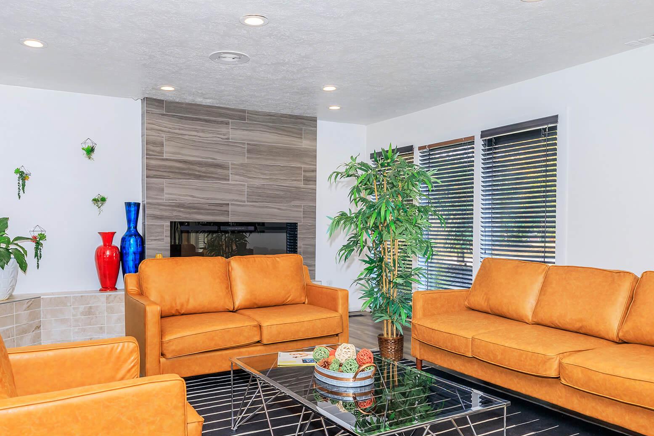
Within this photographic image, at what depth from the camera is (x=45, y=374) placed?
2.31 m

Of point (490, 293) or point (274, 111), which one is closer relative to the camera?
point (490, 293)

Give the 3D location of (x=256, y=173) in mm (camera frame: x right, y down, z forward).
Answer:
(-799, -492, 6227)

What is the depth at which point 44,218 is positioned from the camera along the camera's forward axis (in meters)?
5.34

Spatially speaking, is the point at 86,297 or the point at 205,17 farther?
the point at 86,297

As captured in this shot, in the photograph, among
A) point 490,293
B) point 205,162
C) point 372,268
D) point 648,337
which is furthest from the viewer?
point 205,162

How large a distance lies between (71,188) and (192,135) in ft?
4.35

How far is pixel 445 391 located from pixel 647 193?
2.48 metres

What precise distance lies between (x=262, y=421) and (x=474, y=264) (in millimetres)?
3042

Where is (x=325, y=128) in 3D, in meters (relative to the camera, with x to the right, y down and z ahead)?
(-0.02, -1.11, 6.93)

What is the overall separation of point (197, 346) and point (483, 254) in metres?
2.97

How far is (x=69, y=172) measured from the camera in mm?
5465

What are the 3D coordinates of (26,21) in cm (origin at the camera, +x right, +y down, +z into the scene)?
(-191, -124, 356)

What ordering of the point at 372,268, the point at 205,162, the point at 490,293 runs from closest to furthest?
the point at 490,293 < the point at 372,268 < the point at 205,162

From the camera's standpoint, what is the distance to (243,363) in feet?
9.78

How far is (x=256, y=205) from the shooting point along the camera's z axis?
622 cm

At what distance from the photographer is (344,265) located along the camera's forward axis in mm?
6991

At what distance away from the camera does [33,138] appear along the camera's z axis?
5.32 metres

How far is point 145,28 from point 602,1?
2.83 metres

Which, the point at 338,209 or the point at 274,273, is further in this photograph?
the point at 338,209

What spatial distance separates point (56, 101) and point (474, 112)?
4.13m

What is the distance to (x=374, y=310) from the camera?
186 inches

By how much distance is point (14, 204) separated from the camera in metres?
5.24
